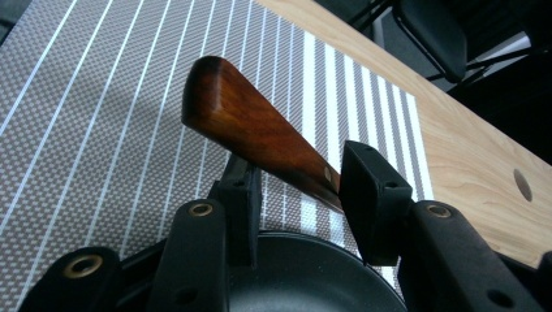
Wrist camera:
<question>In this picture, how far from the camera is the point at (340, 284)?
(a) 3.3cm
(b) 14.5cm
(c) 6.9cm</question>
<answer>(b) 14.5cm</answer>
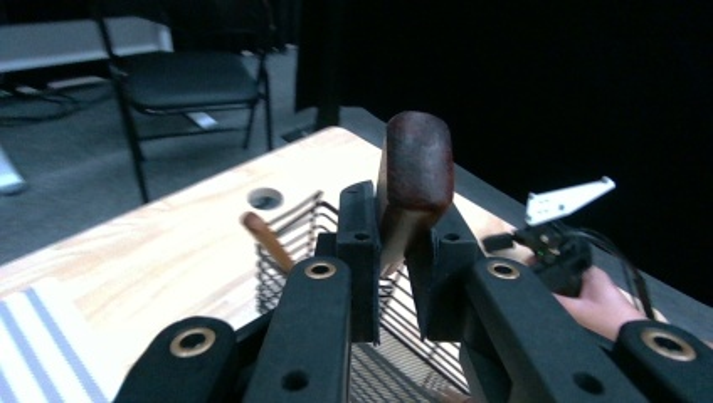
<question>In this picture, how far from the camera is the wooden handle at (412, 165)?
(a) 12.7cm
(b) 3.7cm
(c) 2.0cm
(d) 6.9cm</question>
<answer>(d) 6.9cm</answer>
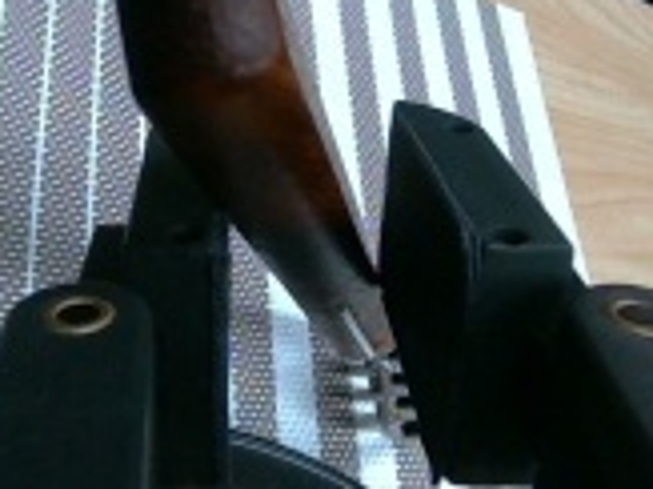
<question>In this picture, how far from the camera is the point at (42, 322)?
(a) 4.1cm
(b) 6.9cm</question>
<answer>(b) 6.9cm</answer>
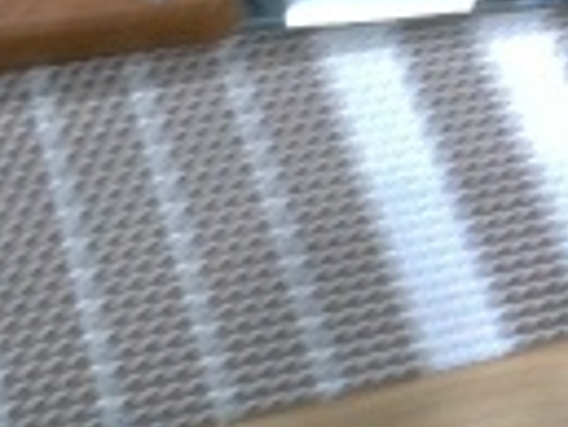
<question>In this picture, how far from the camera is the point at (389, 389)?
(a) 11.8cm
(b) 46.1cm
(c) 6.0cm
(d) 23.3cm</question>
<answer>(a) 11.8cm</answer>
